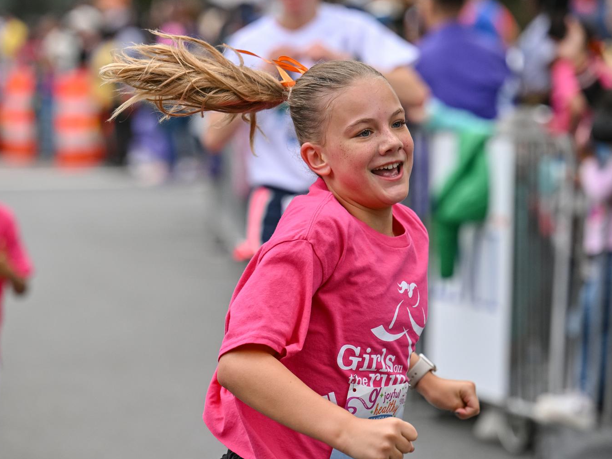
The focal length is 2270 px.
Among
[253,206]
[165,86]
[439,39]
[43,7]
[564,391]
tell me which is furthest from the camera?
[43,7]

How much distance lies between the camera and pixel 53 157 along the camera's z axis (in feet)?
122

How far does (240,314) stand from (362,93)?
2.02 feet

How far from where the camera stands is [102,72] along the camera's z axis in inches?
205

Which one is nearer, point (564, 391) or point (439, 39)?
point (564, 391)

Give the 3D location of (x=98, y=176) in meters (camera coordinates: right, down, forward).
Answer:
(-2.99, -0.76, 32.74)

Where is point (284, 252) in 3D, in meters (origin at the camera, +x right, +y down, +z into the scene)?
(-0.04, 0.05, 4.62)

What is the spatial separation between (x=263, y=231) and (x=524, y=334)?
9.62 feet

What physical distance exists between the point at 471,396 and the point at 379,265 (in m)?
0.59

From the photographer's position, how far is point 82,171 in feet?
112

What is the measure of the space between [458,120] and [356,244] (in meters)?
7.89

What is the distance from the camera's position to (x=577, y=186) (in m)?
11.1

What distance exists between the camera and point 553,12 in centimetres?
1636

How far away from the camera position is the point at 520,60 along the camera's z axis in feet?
71.6

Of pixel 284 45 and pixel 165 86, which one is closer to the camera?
pixel 165 86

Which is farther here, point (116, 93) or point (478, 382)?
point (478, 382)

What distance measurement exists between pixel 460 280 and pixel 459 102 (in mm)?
2551

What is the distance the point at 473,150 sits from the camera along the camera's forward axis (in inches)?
460

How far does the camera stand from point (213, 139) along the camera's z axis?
30.7 ft

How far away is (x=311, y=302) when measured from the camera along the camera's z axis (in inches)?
184

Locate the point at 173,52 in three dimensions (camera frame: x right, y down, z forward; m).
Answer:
(-0.30, -0.40, 5.10)

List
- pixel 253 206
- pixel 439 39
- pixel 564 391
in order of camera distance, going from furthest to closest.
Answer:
1. pixel 439 39
2. pixel 564 391
3. pixel 253 206

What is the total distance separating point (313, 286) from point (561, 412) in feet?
21.0
